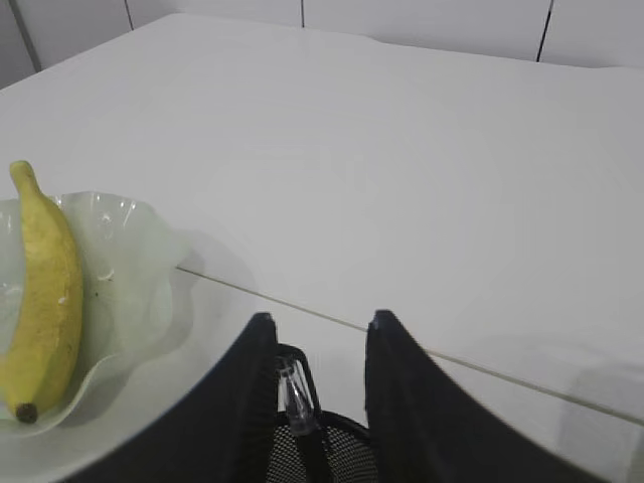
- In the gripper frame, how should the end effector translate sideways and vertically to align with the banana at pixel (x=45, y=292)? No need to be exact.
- Go 0.19 metres to the left and 0.12 metres down.
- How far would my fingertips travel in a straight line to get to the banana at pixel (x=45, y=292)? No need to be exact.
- 0.31 metres away.
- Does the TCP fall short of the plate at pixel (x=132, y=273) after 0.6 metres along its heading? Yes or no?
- no
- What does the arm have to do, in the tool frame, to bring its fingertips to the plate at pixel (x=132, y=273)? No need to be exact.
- In the end effector's own frame, reaching the plate at pixel (x=132, y=273) takes a move of 0.14 metres to the left, 0.13 metres down and 0.25 metres forward.
